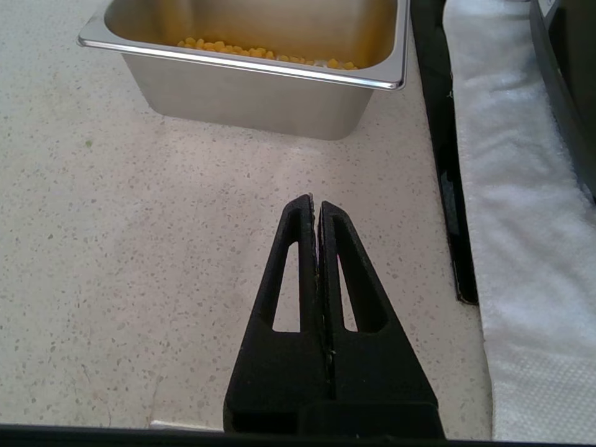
Tell me how far into the scene the surface at (420,87) sits, measured from the camera. Report lengths in cm.

It's about 45.2 cm away.

Work out how much farther the surface at (27,102) lies from the camera than the surface at (105,269) does. Report lengths in cm.

Roughly 8.8 cm.

Need the farther of the surface at (379,216) and the surface at (81,364) from the camera.

The surface at (379,216), it's more distant.

